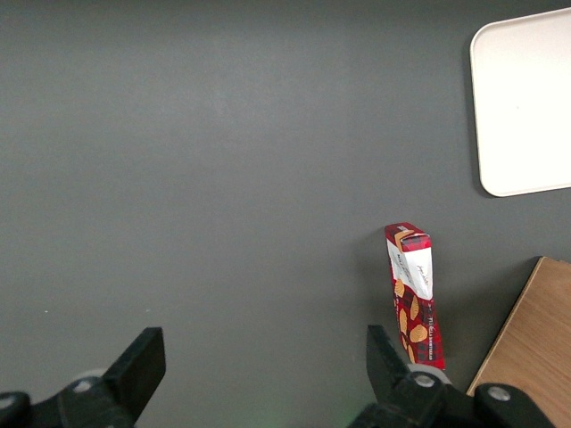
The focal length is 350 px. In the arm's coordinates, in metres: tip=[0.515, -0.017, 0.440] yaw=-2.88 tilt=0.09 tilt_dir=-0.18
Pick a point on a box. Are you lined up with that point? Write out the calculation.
Box: at (416, 293)
Going straight down, the gripper lands at: (300, 217)
Error right in the picture ≈ 0.174 m
Error up in the picture ≈ -0.104 m
Picture right, in the arm's axes = (cos(yaw), sin(yaw)) = (cos(-2.88), sin(-2.88)) = (-0.966, -0.259)
Picture up, in the arm's axes = (-sin(yaw), cos(yaw)) = (0.259, -0.966)
Move = error right × picture right + error up × picture up = 0.174 × (-0.966, -0.259) + (-0.104) × (0.259, -0.966) = (-0.195, 0.055) m
Target = tip + move = (0.515, -0.017) + (-0.195, 0.055) = (0.320, 0.038) m
Distance to move = √((-0.195)² + 0.055²) = 0.203 m
Lined up (within 0.02 m)? 0.203 ≥ 0.02, so no
